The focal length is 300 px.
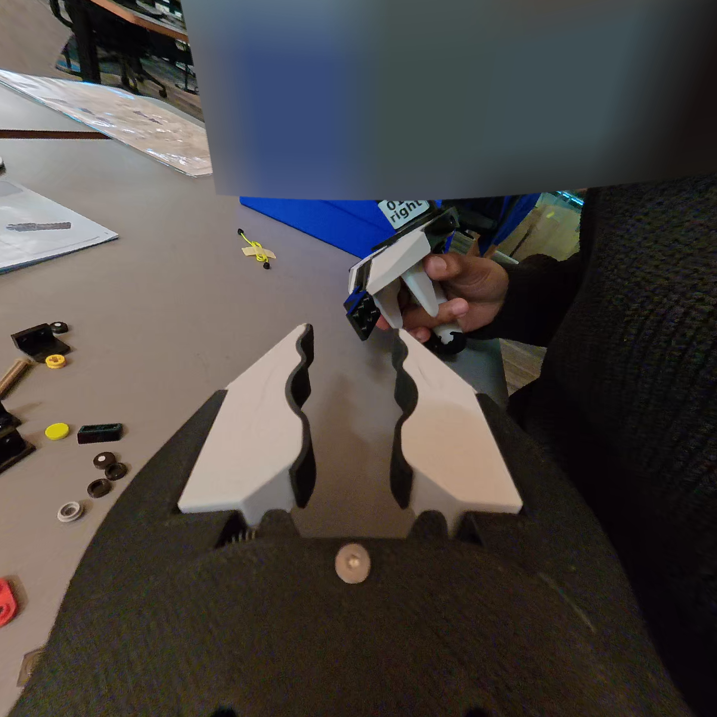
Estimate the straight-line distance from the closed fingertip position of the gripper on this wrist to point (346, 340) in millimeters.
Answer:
130

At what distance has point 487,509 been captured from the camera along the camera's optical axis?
62mm

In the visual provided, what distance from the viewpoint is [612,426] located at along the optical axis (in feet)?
0.549

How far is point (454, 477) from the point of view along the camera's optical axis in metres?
0.068

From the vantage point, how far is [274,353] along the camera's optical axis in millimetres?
111

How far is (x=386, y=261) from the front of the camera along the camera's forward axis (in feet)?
0.592

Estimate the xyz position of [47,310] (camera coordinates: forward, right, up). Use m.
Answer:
(0.189, -0.195, 0.030)

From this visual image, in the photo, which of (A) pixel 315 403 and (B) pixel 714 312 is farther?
(A) pixel 315 403

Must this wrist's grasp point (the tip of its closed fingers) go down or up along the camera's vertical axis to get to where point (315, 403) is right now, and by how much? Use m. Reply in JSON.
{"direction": "down", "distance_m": 0.047}

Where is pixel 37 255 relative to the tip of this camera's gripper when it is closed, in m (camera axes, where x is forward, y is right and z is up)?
(0.061, -0.228, 0.059)

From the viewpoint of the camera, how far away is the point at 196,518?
0.060 meters

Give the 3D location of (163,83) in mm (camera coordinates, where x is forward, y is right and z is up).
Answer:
(3429, -2228, 3135)

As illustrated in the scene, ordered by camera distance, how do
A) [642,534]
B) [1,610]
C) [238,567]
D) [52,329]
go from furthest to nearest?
[52,329], [642,534], [1,610], [238,567]

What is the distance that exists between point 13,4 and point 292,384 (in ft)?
9.125

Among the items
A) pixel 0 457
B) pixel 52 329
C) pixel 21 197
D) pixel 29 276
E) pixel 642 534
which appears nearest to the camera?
pixel 0 457

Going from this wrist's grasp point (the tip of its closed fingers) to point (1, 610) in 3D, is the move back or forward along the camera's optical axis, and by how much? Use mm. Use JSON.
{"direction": "back", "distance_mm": 51}

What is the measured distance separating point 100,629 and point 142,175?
0.457 metres

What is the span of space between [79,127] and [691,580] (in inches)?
26.94

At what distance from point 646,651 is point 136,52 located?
9.586 ft

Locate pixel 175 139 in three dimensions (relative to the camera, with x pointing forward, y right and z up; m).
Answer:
(0.478, -0.291, 0.348)

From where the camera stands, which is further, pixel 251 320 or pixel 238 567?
pixel 251 320

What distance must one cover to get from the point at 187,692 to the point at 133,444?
0.150 meters

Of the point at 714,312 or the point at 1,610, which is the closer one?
the point at 1,610

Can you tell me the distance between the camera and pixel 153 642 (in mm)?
42

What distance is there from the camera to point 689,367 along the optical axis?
12.8cm

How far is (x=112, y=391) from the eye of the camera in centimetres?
16.9

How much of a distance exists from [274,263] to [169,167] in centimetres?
22.9
